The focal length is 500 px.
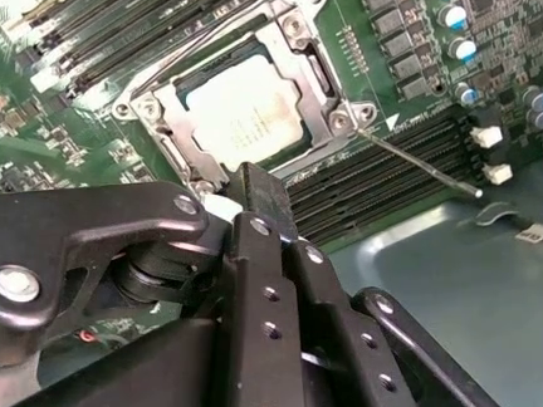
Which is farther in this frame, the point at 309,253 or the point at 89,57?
the point at 89,57

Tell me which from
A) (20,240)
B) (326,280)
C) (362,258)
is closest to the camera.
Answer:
(20,240)

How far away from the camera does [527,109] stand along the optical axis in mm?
238

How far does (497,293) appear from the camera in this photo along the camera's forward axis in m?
0.21

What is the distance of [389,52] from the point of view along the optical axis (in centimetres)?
21.4

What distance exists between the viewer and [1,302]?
62 mm

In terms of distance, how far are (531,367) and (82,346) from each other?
9.46 inches

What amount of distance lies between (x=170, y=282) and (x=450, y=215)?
0.605 feet

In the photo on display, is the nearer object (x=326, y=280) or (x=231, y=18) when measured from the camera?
(x=326, y=280)

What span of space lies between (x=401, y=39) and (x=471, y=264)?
10.1 cm

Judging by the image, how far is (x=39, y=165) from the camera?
22.8 centimetres

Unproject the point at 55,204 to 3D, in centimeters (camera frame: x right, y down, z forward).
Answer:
(-3.9, 0.0, 8.6)

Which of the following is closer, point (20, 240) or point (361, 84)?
point (20, 240)

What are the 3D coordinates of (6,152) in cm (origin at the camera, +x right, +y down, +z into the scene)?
(-12.4, -2.4, 22.3)

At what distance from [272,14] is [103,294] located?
14.4 cm

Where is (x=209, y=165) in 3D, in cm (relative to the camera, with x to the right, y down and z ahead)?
(-2.9, -1.7, 22.8)

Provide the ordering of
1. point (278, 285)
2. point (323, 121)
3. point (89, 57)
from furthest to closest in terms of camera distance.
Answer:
point (323, 121)
point (89, 57)
point (278, 285)

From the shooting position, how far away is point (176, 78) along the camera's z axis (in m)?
0.21

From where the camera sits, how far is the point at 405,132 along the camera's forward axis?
236 millimetres

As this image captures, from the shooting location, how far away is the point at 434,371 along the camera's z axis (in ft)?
0.35

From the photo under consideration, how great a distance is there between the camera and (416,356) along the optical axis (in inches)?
4.32

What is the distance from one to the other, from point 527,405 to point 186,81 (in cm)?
17.2

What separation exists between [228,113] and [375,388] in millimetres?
156
